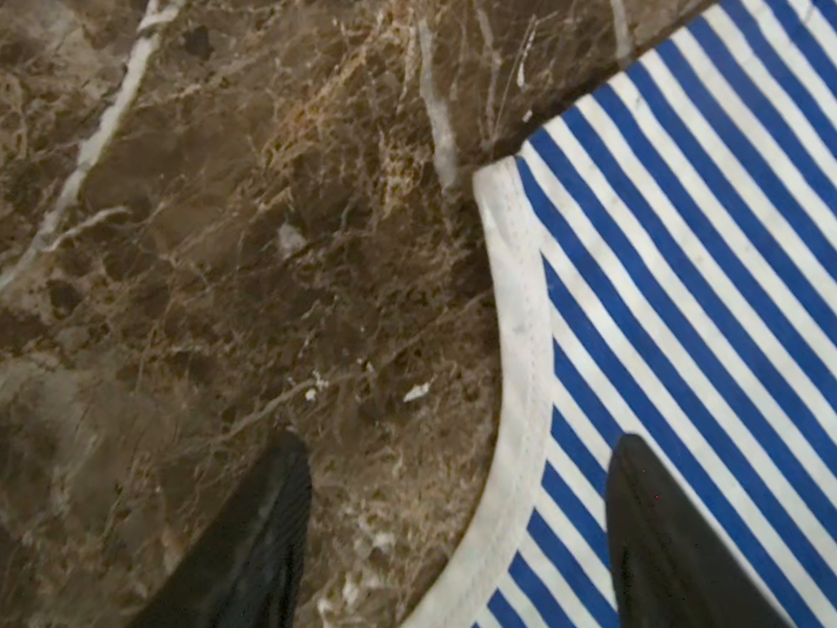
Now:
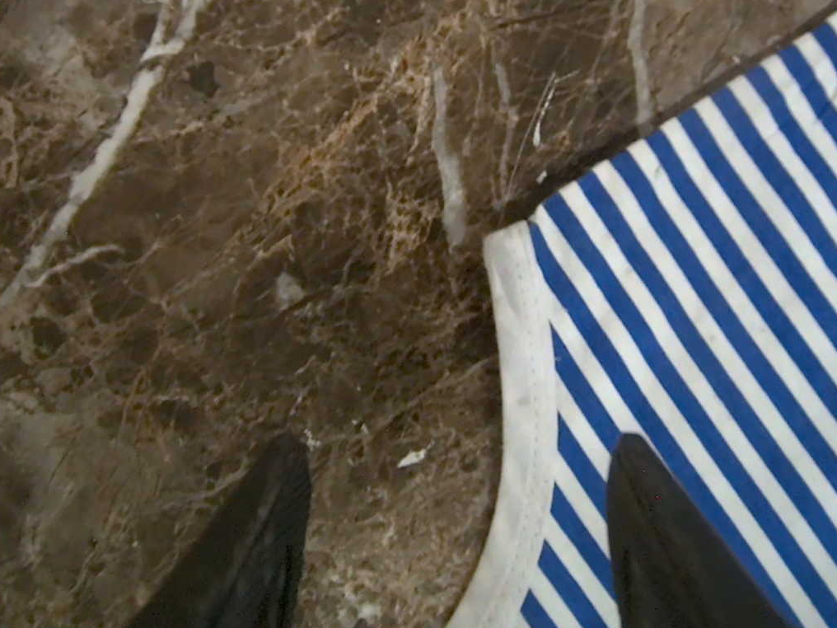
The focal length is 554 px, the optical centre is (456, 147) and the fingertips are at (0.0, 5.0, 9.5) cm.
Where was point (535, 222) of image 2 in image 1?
[522, 157]
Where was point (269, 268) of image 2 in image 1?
[271, 219]
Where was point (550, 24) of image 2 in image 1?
out of view
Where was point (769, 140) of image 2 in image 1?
[744, 65]
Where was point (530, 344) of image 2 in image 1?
[522, 274]
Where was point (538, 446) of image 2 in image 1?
[535, 370]
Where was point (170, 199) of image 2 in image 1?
[173, 160]
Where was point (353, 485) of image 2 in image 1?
[362, 421]
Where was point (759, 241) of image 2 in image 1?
[739, 163]
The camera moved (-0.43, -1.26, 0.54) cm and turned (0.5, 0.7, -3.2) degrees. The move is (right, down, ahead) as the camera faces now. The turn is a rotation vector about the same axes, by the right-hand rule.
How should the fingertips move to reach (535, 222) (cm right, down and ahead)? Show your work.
Same point in image 1: (522, 157)
Lens distortion: small
Without the rotation = (522, 157) rotated by (-0.5, -0.7, 3.2) degrees = (514, 165)
Disparity in y = 165 − 222 = -57 px
Pixels from centre = 165 − 147 = 18 px
Depth = (focal length × move down − pixels from centre × move ahead) / disparity = (554 × (-1.26) − 18 × 0.54) / (-57) = (-698.04 − 9.72) / (-57) = -707.76 / (-57) = 12.4 cm
Right of the camera = (x − centre x) × depth / focal length = (535 − 456) × 12.4 / 554 = 1.8 cm
Down from the camera = (y − centre y) × depth / focal length = (222 − 147) × 12.4 / 554 = 1.7 cm
From the fingertips = (right, down, depth) − fingertips = (1.8, 1.7, 12.4) − (0.0, 5.0, 9.5) = (1.8, -3.3, 2.9) cm
Would the fingertips close on that exact spot? no
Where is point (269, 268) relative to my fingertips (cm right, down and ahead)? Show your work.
Same point in image 1: (271, 219)
Lens distortion: small
Without the rotation = (271, 219) rotated by (-0.5, -0.7, 3.2) degrees = (259, 214)
Disparity in y = 214 − 268 = -54 px
Pixels from centre = 214 − 147 = 67 px
Depth = (focal length × move down − pixels from centre × move ahead) / disparity = (554 × (-1.26) − 67 × 0.54) / (-54) = (-698.04 − 36.18) / (-54) = -734.22 / (-54) = 13.6 cm
Right of the camera ≈ -4.6 cm
Down from the camera ≈ 2.8 cm
From the fingertips = (right, down, depth) − fingertips = (-4.6, 2.8, 13.6) − (0.0, 5.0, 9.5) = (-4.6, -2.2, 4.1) cm
Would the fingertips close on that exact spot? no
